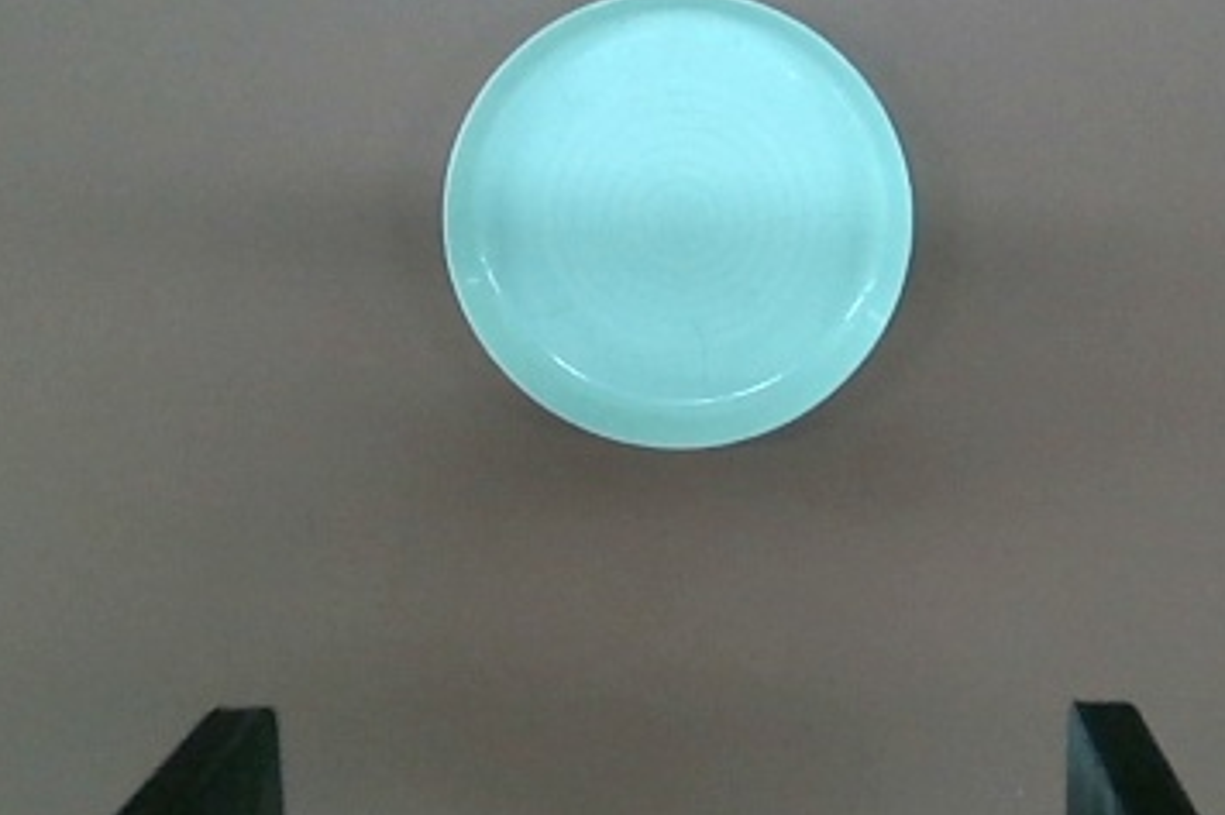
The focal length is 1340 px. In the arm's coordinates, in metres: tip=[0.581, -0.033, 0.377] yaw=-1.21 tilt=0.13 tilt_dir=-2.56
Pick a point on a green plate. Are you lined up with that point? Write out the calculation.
Green plate: pixel (676, 183)
Going straight down, the gripper lands at: (707, 181)
Gap right in the image ~ -0.013 m
Gap up in the image ~ 0.000 m
Image right, in the arm's axes = (cos(yaw), sin(yaw)) = (cos(-1.21), sin(-1.21)) = (0.353, -0.936)
Image up, in the arm's axes = (-sin(yaw), cos(yaw)) = (0.936, 0.353)
Move = gap right * image right + gap up * image up = -0.013 * (0.353, -0.936) + 0.000 * (0.936, 0.353) = (-0.005, 0.012) m
Goal = tip + move = (0.581, -0.033) + (-0.005, 0.012) = (0.576, -0.021) m
Length of the move = sqrt((-0.005)**2 + 0.012**2) = 0.013 m
Lined up (within 0.02 m)? 0.013 < 0.02, so yes
